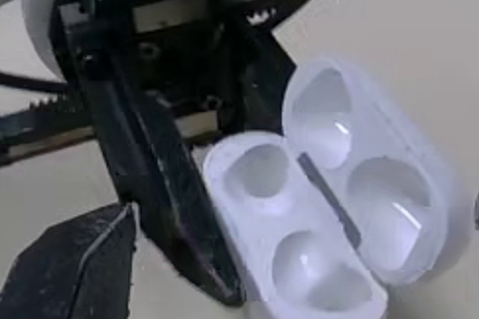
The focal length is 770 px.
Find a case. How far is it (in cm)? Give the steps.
Location: (334, 215)
Opposite edges: (247, 303), (424, 138)
Apparent size = sqrt((424 - 247)^2 + (303 - 138)^2) = 242 px
Actual size ≈ 4.0 cm
Depth = focal length * actual size / apparent size = 770 * 4.0 / 242 = 12.7 cm
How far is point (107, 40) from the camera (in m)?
0.188
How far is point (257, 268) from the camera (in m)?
0.125
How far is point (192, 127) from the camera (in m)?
0.211
